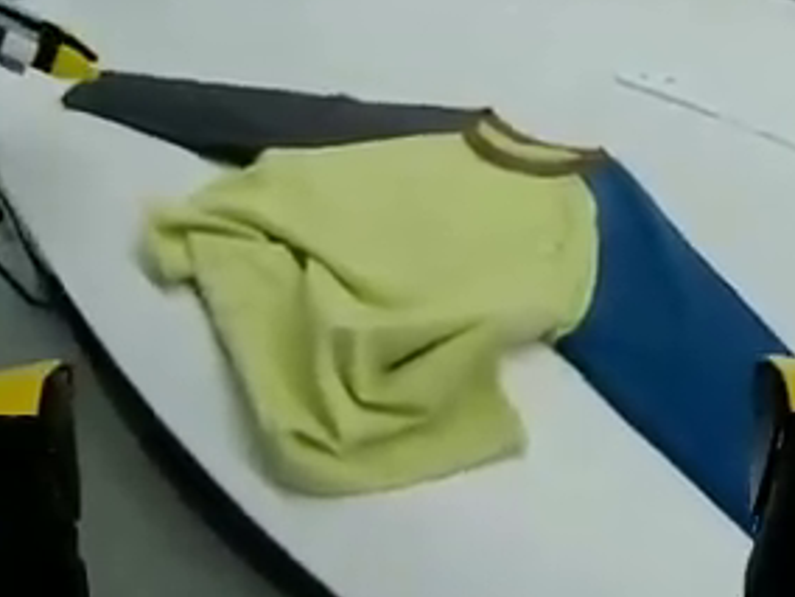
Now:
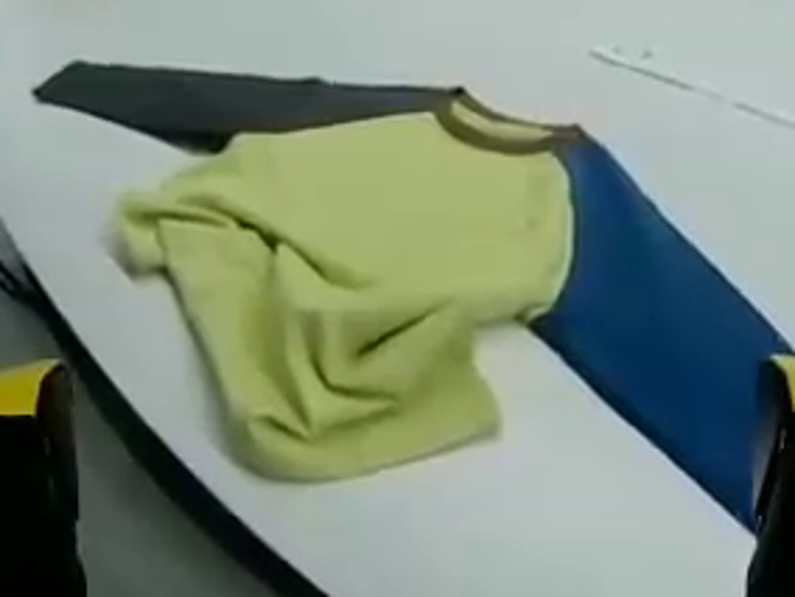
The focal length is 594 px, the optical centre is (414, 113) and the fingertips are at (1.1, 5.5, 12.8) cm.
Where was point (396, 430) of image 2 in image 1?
[423, 446]
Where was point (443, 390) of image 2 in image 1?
[469, 408]
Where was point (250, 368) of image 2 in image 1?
[279, 382]
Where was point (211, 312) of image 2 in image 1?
[240, 326]
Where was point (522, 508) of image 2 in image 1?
[543, 525]
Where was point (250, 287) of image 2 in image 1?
[280, 302]
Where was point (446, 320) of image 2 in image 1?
[474, 340]
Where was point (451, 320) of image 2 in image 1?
[480, 339]
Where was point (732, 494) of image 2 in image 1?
[739, 506]
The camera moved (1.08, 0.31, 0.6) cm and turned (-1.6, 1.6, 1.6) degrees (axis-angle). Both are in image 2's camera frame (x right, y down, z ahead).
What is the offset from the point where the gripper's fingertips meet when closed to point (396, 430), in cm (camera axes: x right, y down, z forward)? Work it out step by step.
In image 1: (423, 446)
Lens distortion: too large to triangulate
Depth by eye ≈ 27.2 cm
Right of the camera ≈ -0.9 cm
Down from the camera ≈ 16.1 cm
From the fingertips = (right, down, depth) - fingertips = (-0.9, 16.1, 27.2) - (1.1, 5.5, 12.8) = (-2.0, 10.6, 14.4) cm
Between the fingers? no
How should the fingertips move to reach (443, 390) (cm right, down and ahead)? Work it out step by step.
In image 1: (469, 408)
Lens distortion: too large to triangulate
Depth by eye ≈ 28.9 cm
Right of the camera ≈ 1.5 cm
Down from the camera ≈ 14.6 cm
From the fingertips = (right, down, depth) - fingertips = (1.5, 14.6, 28.9) - (1.1, 5.5, 12.8) = (0.4, 9.1, 16.1) cm
Between the fingers? no
